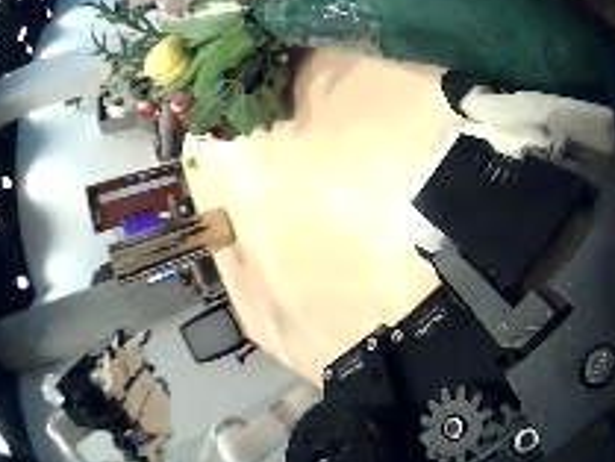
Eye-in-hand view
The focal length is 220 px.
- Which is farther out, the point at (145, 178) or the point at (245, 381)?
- the point at (145, 178)
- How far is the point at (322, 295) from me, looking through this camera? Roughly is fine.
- 0.3 meters
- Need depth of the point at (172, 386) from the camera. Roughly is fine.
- 1.7 meters
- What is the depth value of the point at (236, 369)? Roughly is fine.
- 2.1 meters
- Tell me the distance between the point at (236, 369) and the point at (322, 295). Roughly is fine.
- 2.3 meters
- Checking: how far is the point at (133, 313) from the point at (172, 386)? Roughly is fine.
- 0.9 meters
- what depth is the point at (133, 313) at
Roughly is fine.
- 2.0 meters
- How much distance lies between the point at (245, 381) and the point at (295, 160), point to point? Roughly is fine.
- 2.4 meters
